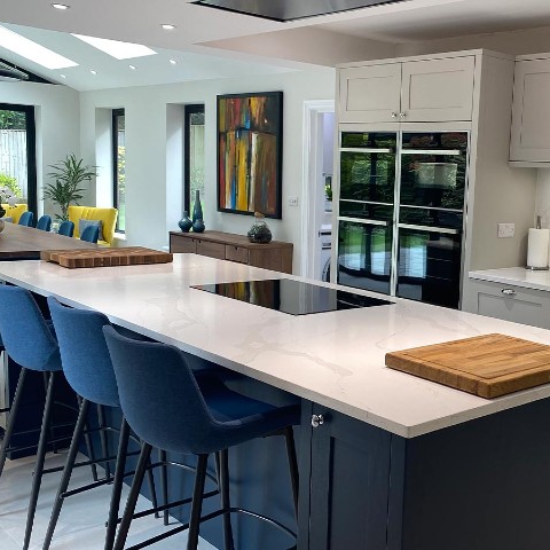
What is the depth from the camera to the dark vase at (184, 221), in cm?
810.9
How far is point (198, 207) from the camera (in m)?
8.156
